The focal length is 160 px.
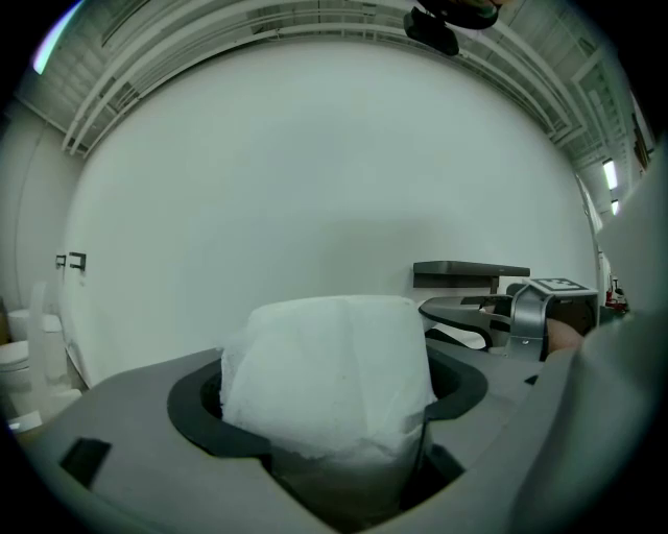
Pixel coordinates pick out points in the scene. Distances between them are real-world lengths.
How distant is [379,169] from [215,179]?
399 mm

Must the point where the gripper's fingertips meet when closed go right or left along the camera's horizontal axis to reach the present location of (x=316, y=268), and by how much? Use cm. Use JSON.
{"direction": "left", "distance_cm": 4.2}

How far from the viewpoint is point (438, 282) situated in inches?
11.88

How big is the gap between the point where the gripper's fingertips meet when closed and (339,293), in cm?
18.4

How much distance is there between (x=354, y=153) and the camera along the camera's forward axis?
1.047 ft

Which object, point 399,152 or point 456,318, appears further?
point 399,152

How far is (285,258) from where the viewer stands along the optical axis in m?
0.30

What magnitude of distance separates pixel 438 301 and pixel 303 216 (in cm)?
27.1

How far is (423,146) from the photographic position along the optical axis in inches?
13.03

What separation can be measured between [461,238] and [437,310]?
0.28m

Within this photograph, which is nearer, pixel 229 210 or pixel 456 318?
pixel 456 318

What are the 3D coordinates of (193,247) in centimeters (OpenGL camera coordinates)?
(-32.7, 3.9, -29.3)

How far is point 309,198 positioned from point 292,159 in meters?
0.12

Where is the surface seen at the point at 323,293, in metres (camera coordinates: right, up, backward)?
(-0.022, -0.055, -0.293)

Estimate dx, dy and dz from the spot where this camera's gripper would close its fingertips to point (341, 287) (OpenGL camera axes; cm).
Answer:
(0.6, 1.0, -18.5)

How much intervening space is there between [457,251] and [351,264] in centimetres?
25.4

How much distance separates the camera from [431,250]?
308mm

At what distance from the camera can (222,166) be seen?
0.31m

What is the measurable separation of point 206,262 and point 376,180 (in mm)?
414

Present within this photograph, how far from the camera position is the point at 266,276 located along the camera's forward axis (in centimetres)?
29.2

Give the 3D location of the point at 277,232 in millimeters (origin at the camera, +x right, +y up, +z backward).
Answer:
(-115, 65, -300)

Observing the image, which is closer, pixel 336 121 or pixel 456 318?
pixel 456 318

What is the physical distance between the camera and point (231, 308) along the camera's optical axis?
0.28 meters

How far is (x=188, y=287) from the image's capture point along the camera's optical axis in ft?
0.93
